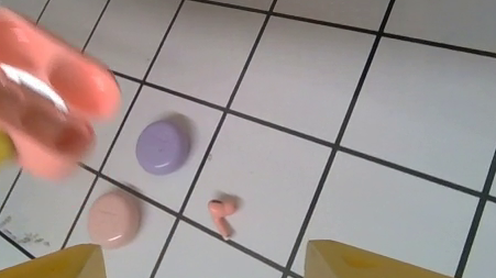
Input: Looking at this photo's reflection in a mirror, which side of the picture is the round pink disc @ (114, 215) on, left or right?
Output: Right.
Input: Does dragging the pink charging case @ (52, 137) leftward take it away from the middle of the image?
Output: Yes.
